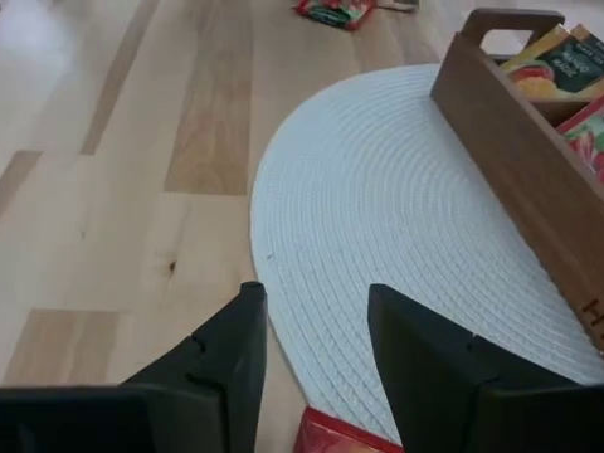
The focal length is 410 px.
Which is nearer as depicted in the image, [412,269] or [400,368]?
[400,368]

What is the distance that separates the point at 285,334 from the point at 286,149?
0.124 meters

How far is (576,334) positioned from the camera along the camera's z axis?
0.635 ft

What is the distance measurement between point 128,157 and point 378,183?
0.146 metres

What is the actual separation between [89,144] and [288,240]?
0.436 ft

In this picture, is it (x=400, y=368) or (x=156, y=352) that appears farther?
(x=156, y=352)

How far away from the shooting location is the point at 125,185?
21.7 centimetres

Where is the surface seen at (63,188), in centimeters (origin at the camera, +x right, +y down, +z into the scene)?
(-12.6, -2.0, 20.9)

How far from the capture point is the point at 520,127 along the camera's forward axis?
23.7cm

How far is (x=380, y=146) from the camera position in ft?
0.880

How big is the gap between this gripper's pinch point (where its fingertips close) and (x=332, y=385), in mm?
66

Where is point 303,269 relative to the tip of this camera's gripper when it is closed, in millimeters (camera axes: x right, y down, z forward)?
(-4, 2, 85)

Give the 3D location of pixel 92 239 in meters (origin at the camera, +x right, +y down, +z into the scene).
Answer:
(-0.100, 0.006, 0.190)

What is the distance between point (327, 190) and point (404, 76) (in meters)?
0.156

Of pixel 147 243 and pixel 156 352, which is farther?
pixel 147 243

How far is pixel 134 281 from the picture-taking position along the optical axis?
0.178 meters

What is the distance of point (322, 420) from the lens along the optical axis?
0.147 metres

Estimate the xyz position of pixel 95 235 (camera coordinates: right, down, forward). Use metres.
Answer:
(-0.100, 0.005, 0.192)

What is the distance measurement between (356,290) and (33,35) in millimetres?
310

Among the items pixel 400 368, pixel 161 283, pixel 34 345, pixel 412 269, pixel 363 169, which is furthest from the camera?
pixel 363 169

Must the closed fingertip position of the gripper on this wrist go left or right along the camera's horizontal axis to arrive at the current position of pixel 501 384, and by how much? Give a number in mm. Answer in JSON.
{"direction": "right", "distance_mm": 24}

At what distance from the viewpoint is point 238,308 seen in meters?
0.087

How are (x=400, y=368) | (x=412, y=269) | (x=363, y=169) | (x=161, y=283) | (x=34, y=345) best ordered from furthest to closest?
(x=363, y=169) > (x=412, y=269) > (x=161, y=283) > (x=34, y=345) > (x=400, y=368)

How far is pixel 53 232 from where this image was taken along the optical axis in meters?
0.190

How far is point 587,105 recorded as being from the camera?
24.8cm

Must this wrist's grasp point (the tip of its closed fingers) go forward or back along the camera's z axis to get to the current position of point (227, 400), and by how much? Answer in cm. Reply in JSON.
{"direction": "back", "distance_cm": 5.0}

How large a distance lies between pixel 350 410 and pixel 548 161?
0.165 m
